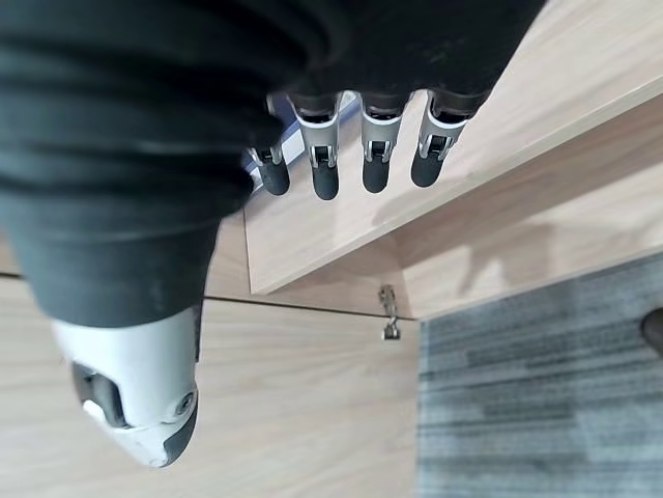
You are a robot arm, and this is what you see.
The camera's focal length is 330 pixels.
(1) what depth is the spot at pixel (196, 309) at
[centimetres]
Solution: 6.2 centimetres.
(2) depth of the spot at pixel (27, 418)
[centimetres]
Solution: 22.8 centimetres.
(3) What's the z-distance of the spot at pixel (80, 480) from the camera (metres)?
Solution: 0.247 metres.
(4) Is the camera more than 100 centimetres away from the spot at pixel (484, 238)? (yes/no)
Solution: No.
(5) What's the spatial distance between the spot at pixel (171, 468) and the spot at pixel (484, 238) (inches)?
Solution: 22.3 inches.
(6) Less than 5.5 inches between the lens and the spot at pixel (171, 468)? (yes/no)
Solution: No.
